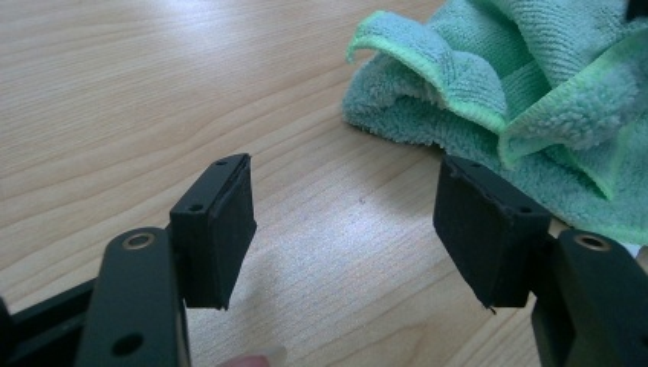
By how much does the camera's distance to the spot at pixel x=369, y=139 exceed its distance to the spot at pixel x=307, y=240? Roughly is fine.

Roughly 3 centimeters

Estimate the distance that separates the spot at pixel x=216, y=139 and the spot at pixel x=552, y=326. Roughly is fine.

Roughly 14 centimeters

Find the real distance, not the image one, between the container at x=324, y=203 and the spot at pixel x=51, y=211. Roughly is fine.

No container in this image

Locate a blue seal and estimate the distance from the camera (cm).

No blue seal in view

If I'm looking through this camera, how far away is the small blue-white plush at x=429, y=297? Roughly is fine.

Small blue-white plush not found

